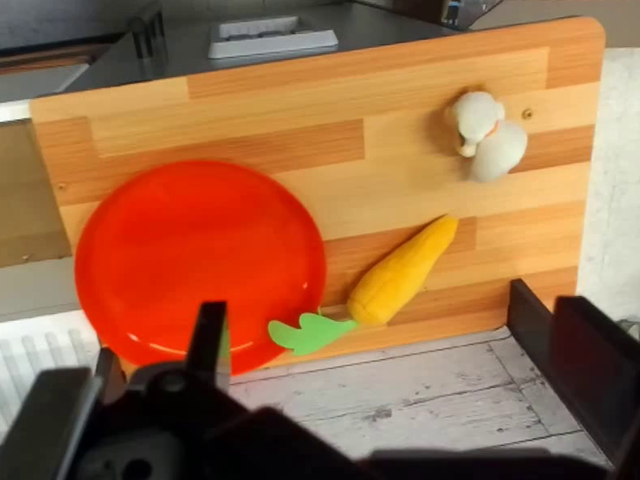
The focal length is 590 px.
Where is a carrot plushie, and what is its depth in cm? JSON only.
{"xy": [401, 273], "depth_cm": 45.6}
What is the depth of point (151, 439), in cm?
10.0
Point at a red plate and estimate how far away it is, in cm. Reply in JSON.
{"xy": [195, 237], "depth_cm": 44.9}
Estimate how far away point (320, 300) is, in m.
0.484
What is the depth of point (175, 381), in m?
0.112
